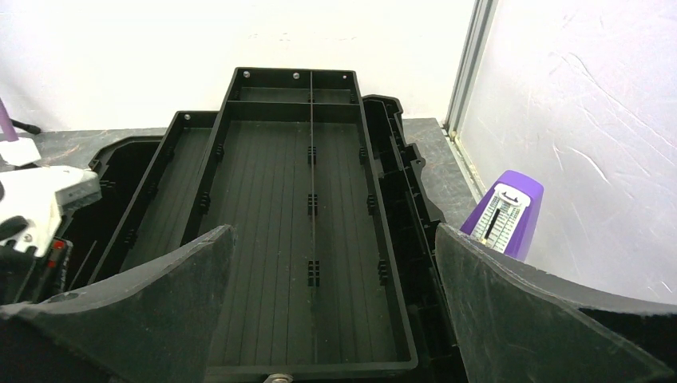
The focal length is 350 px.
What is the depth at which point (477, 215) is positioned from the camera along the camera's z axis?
0.356m

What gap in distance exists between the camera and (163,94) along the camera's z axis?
0.704 meters

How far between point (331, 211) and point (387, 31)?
48.3 centimetres

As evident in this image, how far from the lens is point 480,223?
35.1 centimetres

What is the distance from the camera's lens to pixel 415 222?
0.334 metres

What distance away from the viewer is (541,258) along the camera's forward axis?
49.6 cm

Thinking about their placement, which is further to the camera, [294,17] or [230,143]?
[294,17]

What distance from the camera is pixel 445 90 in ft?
2.412

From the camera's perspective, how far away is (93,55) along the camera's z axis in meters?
0.643

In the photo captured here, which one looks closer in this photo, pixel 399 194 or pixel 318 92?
pixel 399 194

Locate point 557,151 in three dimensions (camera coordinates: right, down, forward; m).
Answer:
(0.292, -0.055, 0.454)

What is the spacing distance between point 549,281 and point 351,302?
6.70 inches

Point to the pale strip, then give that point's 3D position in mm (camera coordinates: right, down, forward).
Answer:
[498,223], at (157, 29, 335)

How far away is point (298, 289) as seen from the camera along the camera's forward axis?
0.805 feet

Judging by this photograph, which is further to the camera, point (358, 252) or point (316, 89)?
point (316, 89)

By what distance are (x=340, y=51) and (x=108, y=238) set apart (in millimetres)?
507

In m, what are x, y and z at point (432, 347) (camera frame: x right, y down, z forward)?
(0.081, 0.132, 0.293)

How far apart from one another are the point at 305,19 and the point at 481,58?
0.338m
